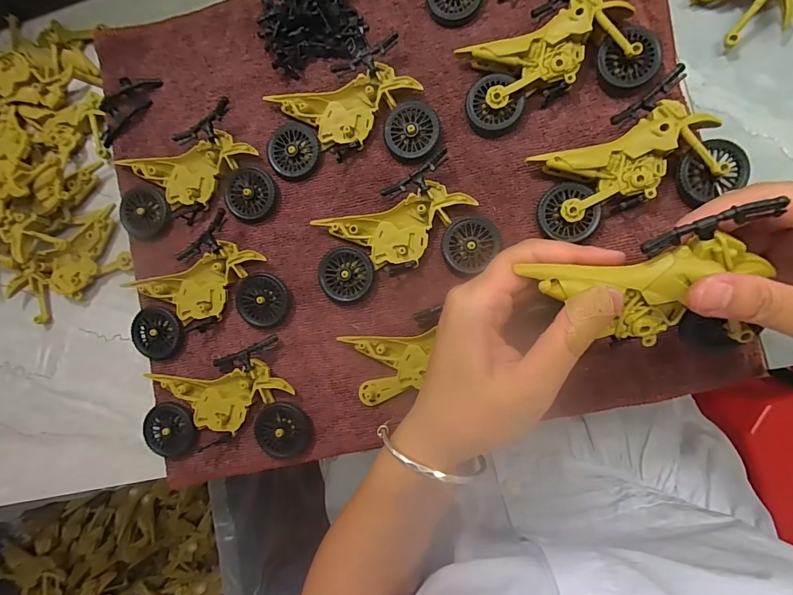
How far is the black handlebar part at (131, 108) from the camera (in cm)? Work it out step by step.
Edges: (162, 80), (101, 141)
True size: about 6.3 cm
Size in the image = sqrt((162 - 101)^2 + (141 - 80)^2) = 86 px
Focal length: about 400 px
Distance from the camera = focal length * true size / size in the image = 400 * 6.3 / 86 = 29.3 cm
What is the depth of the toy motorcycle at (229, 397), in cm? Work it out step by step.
Edges: (143, 426), (312, 426)
True size: about 11.6 cm
Size in the image = 312 - 143 = 169 px
Distance from the camera = focal length * true size / size in the image = 400 * 11.6 / 169 = 27.5 cm
